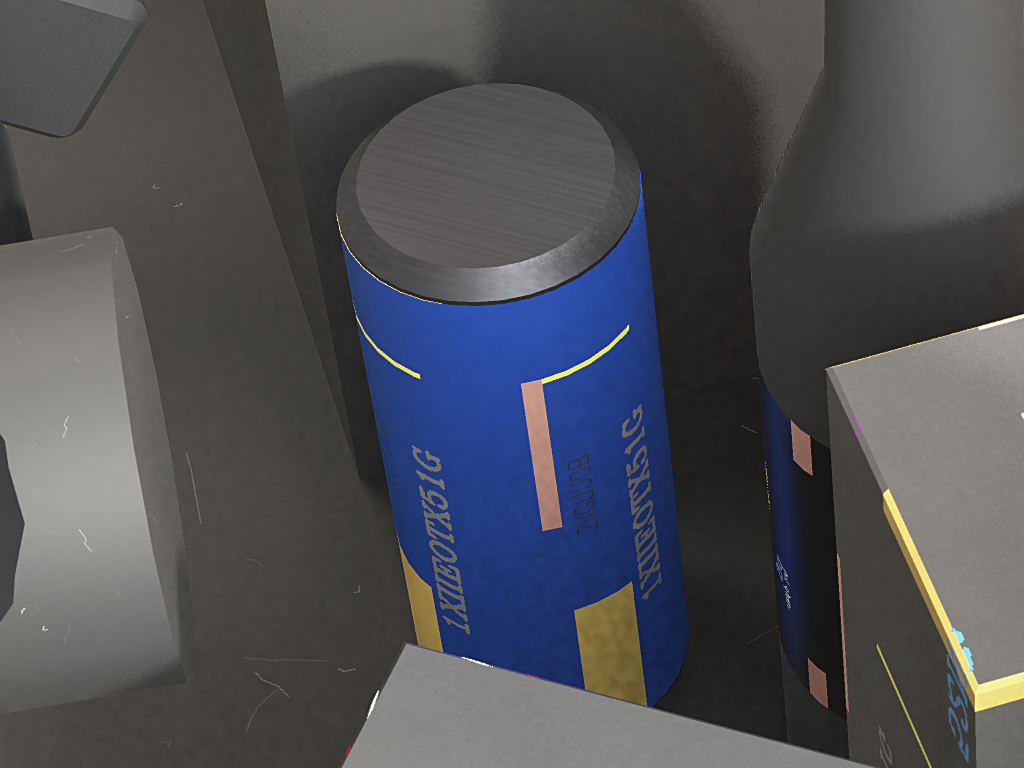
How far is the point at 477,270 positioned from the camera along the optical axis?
0.662 meters

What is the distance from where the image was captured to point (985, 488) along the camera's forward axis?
53.4cm

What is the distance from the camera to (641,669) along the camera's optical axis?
2.452ft

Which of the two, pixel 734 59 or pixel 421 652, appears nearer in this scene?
pixel 421 652

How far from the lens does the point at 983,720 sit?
1.696 ft

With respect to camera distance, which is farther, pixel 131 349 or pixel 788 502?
pixel 788 502

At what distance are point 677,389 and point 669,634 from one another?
3.19 inches

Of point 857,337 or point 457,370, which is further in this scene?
point 457,370

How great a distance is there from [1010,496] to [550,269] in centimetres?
14.7

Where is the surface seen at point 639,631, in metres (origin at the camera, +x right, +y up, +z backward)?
(0.024, -0.047, -0.740)

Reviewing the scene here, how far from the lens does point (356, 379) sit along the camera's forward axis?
2.590ft

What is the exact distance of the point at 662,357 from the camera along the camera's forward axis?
809mm

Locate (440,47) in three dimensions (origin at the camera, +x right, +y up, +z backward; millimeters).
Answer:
(-13, 63, -731)

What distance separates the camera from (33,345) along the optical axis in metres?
0.533

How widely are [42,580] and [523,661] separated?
21.6cm

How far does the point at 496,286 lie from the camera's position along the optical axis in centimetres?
66.1

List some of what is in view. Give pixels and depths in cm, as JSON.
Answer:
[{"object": "can", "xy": [520, 385], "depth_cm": 67.8}]

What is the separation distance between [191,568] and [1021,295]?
0.233m
